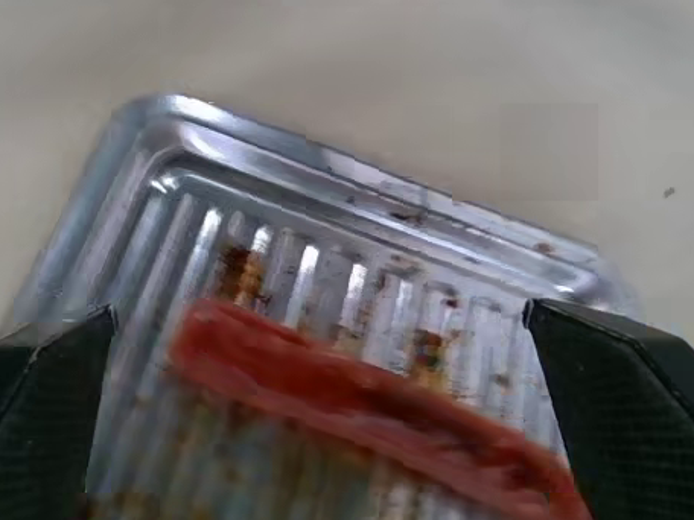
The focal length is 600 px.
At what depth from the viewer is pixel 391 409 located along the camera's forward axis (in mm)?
133

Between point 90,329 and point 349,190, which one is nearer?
point 90,329

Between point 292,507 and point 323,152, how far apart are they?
8.6 cm

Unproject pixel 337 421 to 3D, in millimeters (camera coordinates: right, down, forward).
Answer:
(-2, 36, 131)

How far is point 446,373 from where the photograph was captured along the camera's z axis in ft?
0.488

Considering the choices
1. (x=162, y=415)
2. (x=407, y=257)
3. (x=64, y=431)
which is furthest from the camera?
(x=407, y=257)

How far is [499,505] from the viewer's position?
0.441ft

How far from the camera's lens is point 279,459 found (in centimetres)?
12.8

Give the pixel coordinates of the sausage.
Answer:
(381, 414)

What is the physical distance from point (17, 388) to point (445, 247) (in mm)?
118

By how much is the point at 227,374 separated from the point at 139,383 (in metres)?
0.019

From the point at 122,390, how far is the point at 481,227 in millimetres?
99

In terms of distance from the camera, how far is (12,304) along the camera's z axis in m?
0.125

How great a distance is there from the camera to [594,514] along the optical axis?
0.267ft

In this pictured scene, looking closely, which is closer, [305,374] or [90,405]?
[90,405]

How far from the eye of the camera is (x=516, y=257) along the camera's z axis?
16.5 centimetres

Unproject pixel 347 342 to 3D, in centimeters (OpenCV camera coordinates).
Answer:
(0.0, 2.0, 14.4)

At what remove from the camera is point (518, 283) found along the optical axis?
0.537 ft
